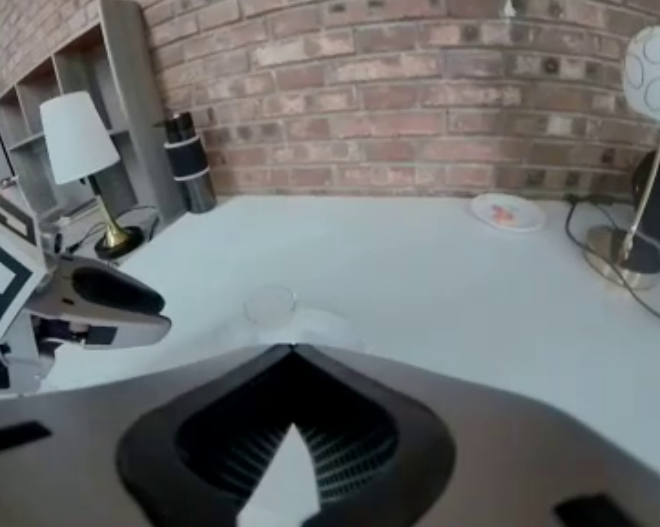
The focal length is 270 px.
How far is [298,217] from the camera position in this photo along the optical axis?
593mm

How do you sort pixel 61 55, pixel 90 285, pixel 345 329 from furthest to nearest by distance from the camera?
pixel 61 55
pixel 345 329
pixel 90 285

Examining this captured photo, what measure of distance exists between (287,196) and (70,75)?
73.4cm

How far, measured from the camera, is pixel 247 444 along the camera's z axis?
0.08 meters

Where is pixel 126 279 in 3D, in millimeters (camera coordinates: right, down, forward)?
(-201, 23, 234)

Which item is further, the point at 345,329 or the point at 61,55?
the point at 61,55

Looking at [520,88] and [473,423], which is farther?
[520,88]

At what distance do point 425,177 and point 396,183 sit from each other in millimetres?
67

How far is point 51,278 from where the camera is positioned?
15.2 cm

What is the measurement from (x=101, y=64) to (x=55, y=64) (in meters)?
0.14

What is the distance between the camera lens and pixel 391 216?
0.56 meters

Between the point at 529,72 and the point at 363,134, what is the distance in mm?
369

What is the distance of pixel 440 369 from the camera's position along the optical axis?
301mm

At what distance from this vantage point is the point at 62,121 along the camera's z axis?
0.35 meters

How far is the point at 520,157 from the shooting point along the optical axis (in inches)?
20.35

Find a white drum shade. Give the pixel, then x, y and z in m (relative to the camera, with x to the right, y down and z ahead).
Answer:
(79, 135), at (-0.505, -0.242, 0.381)

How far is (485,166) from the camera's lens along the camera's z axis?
1.792 feet

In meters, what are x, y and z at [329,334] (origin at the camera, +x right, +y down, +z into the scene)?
(0.000, 0.089, 0.347)
